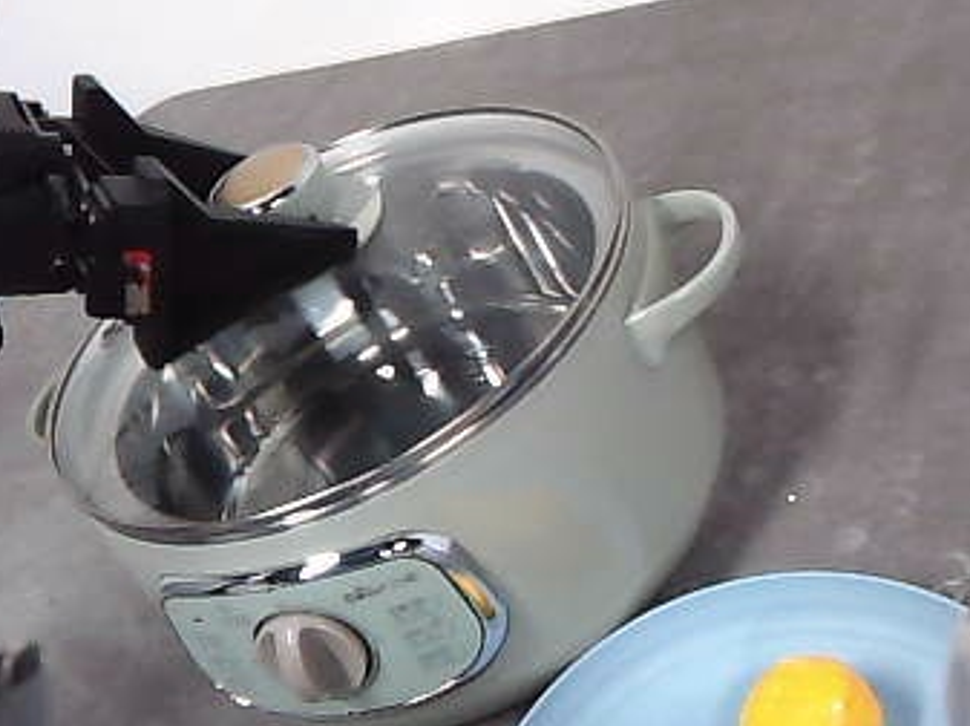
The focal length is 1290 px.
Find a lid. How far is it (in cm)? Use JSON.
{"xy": [490, 217], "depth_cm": 55.9}
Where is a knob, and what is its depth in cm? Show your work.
Position in the image: (318, 655)
Opposite edges: (260, 658), (369, 658)
Apparent size = 369 - 260 = 109 px
Actual size ≈ 3.9 cm
Distance from the camera = focal length × actual size / apparent size = 1290 × 3.9 / 109 = 46.2 cm
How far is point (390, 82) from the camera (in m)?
0.97
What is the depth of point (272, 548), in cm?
41.9
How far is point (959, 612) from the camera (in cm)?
42.1
